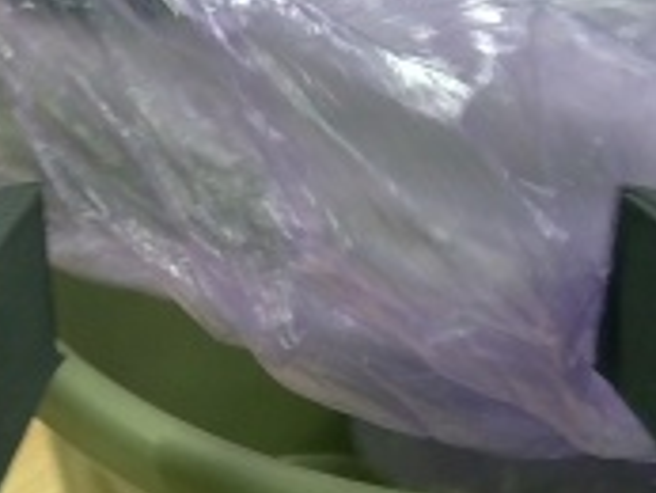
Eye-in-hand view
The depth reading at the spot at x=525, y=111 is 121 millimeters.
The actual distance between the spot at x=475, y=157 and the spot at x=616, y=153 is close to 20 millimeters.
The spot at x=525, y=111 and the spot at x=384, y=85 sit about 21 millimeters from each other.
